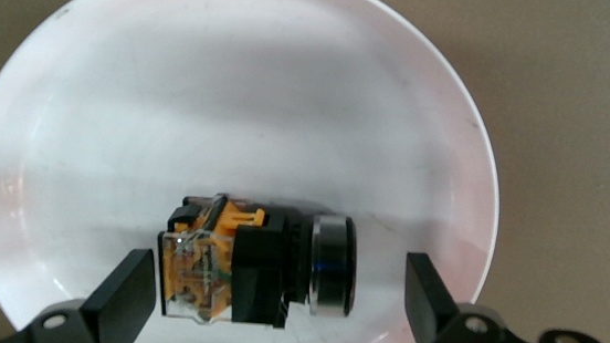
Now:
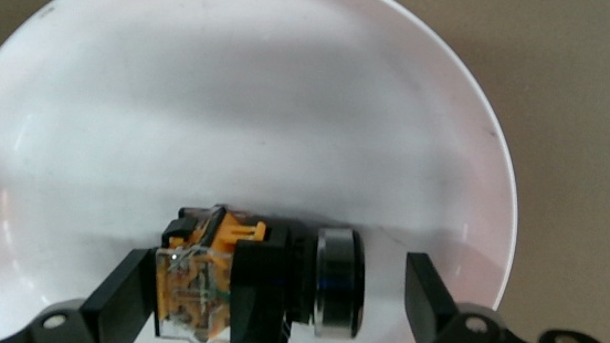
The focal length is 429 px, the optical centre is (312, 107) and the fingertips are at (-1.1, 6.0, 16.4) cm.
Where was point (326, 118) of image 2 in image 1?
[321, 113]
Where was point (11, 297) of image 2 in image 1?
[26, 279]
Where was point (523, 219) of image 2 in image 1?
[505, 207]
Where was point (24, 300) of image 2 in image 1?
[38, 283]
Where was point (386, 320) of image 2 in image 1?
[378, 303]
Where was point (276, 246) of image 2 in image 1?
[274, 231]
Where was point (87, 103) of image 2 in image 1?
[98, 99]
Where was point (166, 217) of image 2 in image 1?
[171, 205]
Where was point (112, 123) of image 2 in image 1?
[120, 117]
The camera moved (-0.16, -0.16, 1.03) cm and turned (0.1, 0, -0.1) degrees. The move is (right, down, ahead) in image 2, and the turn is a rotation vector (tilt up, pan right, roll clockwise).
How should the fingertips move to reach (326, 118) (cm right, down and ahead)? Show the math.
Match in image 1: (321, 113)
Lens distortion: small
Without the rotation = (321, 113) rotated by (-0.1, 0, 0.1) degrees = (321, 114)
Shift in x = 321 - 326 = -5 px, too small to triangulate
Estimated depth ≈ 14.9 cm
Right of the camera = (x - centre x) * depth / focal length = (326 - 312) * 14.9 / 429 = 0.5 cm
Down from the camera = (y - centre y) * depth / focal length = (118 - 107) * 14.9 / 429 = 0.4 cm
Offset = (right, down, depth) - fingertips = (0.5, 0.4, 14.9) - (-1.1, 6.0, 16.4) = (1.6, -5.6, -1.5) cm
If I closed now, would that point be between the fingertips? no
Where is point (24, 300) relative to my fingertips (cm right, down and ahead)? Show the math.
Match in image 1: (38, 283)
Lens distortion: small
Without the rotation = (38, 283) rotated by (-0.1, 0, 0.1) degrees = (37, 283)
Shift in y = 283 - 300 = -17 px
Pixels from centre = 283 - 107 = 176 px
Depth = (focal length * move down - pixels from centre * move ahead) / shift = (429 * (-0.16) - 176 * 1.03) / (-17) = (-68.64 - 181.28) / (-17) = -249.92 / (-17) = 14.7 cm
Right of the camera ≈ -10.0 cm
Down from the camera ≈ 6.7 cm
Offset = (right, down, depth) - fingertips = (-10.0, 6.7, 14.7) - (-1.1, 6.0, 16.4) = (-8.9, 0.7, -1.7) cm
If I closed now, would that point be between the fingertips? no
